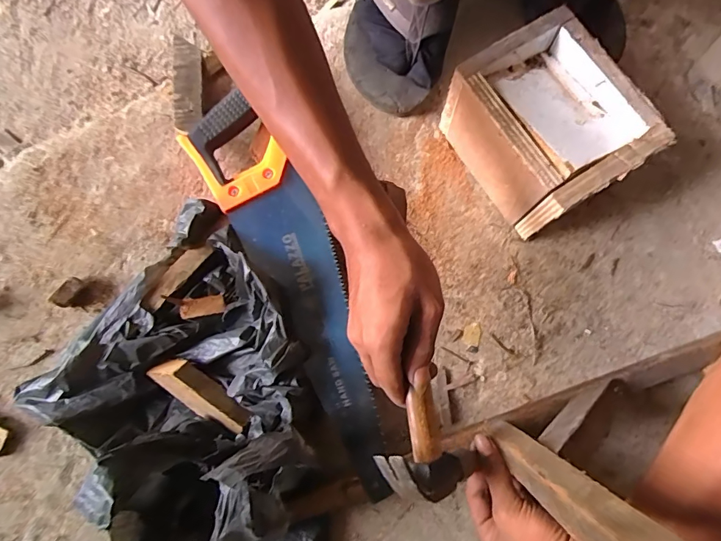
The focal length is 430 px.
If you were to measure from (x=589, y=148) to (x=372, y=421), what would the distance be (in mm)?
307

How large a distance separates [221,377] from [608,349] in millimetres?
385

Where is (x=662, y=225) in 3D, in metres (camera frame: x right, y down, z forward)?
(0.320, -0.048, 0.460)

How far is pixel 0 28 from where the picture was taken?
56.9 cm

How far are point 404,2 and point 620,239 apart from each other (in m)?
0.34

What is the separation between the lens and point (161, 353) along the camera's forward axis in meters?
0.41

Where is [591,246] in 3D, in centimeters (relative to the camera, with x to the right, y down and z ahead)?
(24.5, -2.6, 46.0)

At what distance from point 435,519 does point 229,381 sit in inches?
9.34

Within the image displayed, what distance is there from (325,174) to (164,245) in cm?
25.1

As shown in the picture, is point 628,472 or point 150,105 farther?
point 150,105

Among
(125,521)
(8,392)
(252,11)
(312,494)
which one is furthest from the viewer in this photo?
(8,392)

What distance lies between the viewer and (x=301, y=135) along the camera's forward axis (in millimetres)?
299

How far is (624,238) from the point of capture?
45.8 cm

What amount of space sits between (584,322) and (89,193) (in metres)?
0.55

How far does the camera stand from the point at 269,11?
0.930ft

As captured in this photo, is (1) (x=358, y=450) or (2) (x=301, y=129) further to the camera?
(1) (x=358, y=450)

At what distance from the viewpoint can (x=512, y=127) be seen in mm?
378

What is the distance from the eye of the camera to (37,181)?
486 millimetres

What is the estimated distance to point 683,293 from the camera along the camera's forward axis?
0.45 m

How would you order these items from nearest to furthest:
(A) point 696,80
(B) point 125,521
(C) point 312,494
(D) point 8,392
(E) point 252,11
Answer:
1. (E) point 252,11
2. (B) point 125,521
3. (C) point 312,494
4. (D) point 8,392
5. (A) point 696,80

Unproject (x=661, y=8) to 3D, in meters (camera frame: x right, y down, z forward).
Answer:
(0.351, -0.305, 0.505)

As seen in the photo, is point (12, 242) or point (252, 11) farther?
point (12, 242)

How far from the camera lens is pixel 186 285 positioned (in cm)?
43.4
